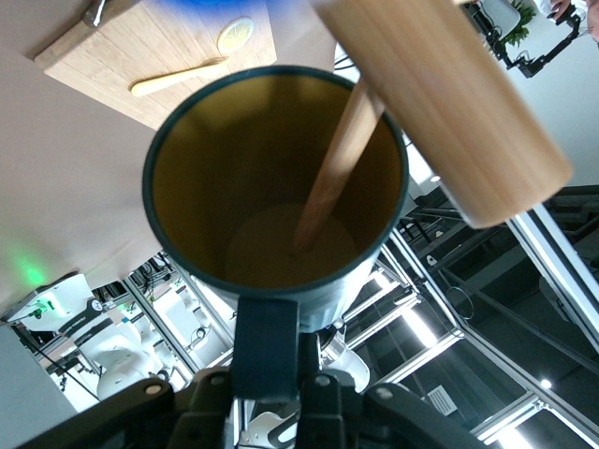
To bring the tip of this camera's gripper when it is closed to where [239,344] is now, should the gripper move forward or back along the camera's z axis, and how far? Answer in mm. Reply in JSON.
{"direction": "back", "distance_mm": 64}

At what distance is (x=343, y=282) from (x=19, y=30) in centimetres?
36.4

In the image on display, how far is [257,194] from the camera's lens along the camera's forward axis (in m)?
0.180

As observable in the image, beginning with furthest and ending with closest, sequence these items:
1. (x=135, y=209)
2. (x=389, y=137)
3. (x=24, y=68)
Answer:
1. (x=135, y=209)
2. (x=24, y=68)
3. (x=389, y=137)

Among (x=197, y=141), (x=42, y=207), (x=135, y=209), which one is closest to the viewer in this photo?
(x=197, y=141)

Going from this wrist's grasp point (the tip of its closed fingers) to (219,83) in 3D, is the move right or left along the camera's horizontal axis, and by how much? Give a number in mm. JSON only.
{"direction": "left", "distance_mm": 18}

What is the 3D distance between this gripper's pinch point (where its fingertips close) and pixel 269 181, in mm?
86

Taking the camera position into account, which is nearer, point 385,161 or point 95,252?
point 385,161

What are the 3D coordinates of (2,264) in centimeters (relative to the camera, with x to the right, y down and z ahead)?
(-57.1, 6.8, 68.5)

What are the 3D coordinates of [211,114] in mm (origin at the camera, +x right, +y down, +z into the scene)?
(-32, -41, 130)

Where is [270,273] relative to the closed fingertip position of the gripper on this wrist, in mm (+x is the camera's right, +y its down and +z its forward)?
(-6, -40, 16)

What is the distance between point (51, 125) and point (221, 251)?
380 millimetres

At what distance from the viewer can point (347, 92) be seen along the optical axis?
0.121m

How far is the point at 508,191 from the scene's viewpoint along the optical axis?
3.02 inches

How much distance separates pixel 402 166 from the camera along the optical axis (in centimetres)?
10.8

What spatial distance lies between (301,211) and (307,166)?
3.4 cm

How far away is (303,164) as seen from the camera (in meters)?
0.164

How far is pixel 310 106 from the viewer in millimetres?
134

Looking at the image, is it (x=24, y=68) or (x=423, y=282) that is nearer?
(x=24, y=68)

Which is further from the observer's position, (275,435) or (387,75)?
(275,435)

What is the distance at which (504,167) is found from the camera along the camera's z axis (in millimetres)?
76

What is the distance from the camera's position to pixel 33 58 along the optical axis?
13.03 inches

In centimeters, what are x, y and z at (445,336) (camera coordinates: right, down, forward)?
(66.8, 50.5, 169.1)

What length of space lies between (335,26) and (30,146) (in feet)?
1.600

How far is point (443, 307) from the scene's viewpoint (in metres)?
1.672

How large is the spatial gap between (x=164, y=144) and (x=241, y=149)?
0.040 meters

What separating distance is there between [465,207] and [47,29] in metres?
0.387
